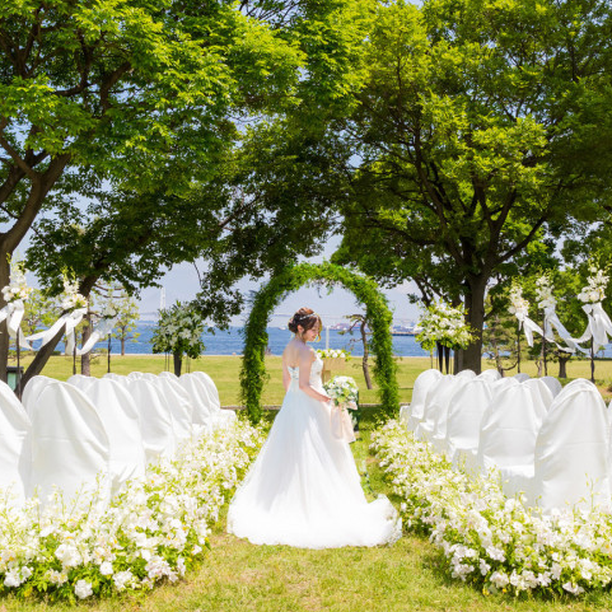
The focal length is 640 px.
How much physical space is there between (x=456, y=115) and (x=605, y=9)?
5293 mm

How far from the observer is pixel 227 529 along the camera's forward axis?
21.3 feet

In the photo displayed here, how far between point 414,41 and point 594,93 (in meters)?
4.68

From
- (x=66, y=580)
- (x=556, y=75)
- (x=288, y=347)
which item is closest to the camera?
(x=66, y=580)

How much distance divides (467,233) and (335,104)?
6.22m

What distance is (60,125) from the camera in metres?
11.1

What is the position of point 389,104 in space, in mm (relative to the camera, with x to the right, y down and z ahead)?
(2337, -5588, 17723)

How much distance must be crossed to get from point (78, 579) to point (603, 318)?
10.8 meters

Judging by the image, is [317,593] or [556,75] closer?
[317,593]

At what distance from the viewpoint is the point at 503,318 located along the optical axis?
33.6m

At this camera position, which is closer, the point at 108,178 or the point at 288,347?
the point at 288,347

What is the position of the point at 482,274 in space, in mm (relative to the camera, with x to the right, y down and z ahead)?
(5177, -930, 18657)

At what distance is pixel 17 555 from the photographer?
4.65 m

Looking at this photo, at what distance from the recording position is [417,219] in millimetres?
22984

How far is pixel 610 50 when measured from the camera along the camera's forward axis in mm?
16647

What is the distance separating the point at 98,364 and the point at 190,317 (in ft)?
108

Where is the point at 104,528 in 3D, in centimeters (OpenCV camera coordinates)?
(-148, 164, 481)

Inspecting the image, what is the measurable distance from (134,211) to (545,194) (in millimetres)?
10920

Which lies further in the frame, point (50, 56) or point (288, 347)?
point (50, 56)

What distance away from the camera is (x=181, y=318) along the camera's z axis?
15097 mm

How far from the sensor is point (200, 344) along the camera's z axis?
15323mm

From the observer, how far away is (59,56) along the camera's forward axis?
1499 centimetres

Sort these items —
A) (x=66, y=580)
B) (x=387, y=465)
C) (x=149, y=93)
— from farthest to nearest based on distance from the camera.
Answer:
(x=149, y=93) → (x=387, y=465) → (x=66, y=580)
